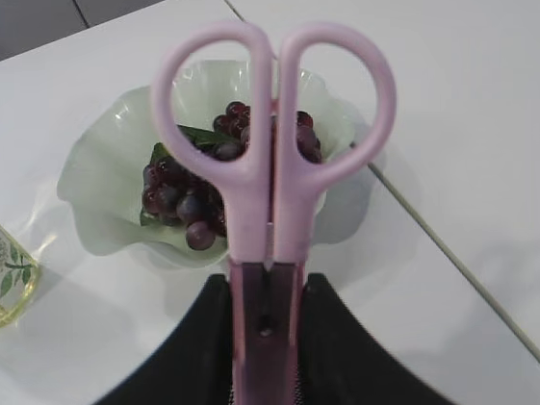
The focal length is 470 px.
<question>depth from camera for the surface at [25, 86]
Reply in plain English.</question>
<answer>The depth at the surface at [25, 86] is 587 mm.</answer>
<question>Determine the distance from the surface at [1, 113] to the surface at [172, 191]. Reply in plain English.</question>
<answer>Between the surface at [1, 113] and the surface at [172, 191], the distance is 352 mm.</answer>
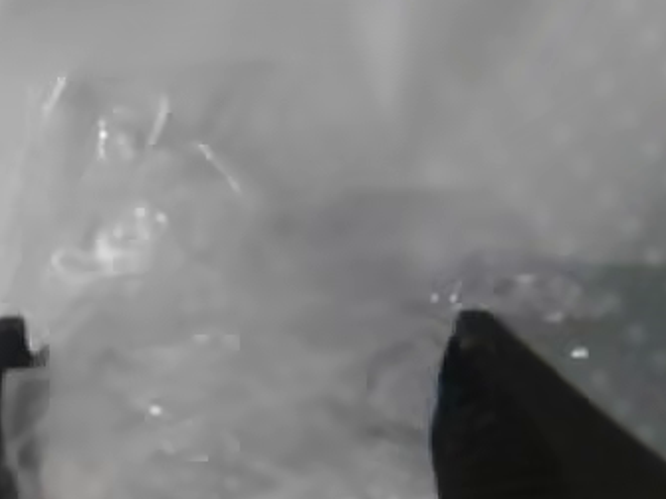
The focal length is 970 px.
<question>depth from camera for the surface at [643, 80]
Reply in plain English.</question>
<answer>The depth at the surface at [643, 80] is 133 mm.</answer>
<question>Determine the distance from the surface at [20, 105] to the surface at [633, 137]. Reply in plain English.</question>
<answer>Between the surface at [20, 105] and the surface at [633, 137], the distance is 82 mm.</answer>
